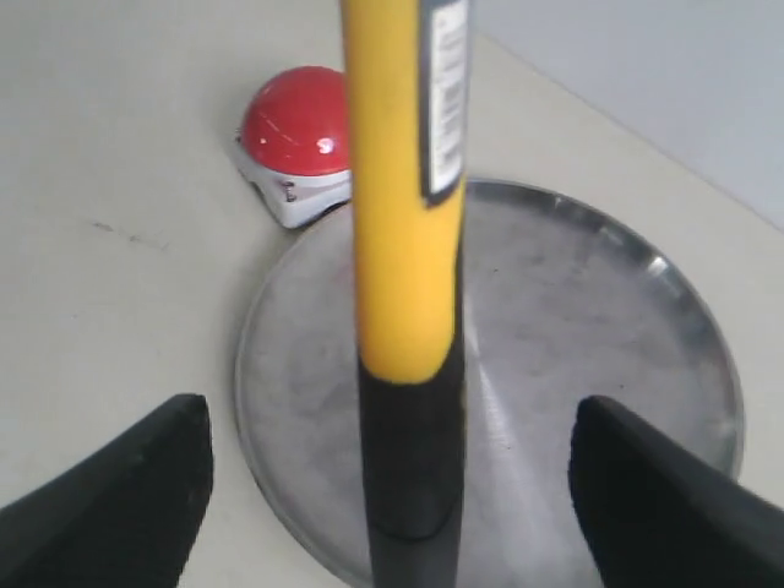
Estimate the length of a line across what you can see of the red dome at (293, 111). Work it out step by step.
Actual size ≈ 7.1 cm
Edge pixels: (292, 70), (295, 174)
Size in pixels = √((295 - 292)² + (174 - 70)²) = 104 px
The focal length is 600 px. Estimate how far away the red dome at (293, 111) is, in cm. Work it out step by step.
Depth = focal length · actual size / size in pixels = 600 · 7.1 / 104 = 41.0 cm
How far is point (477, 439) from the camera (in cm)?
32.1
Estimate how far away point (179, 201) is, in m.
0.422
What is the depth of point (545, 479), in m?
0.309
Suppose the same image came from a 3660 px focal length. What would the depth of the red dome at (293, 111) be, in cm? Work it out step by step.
Depth = focal length · actual size / size in pixels = 3660 · 7.1 / 104 = 249.9 cm
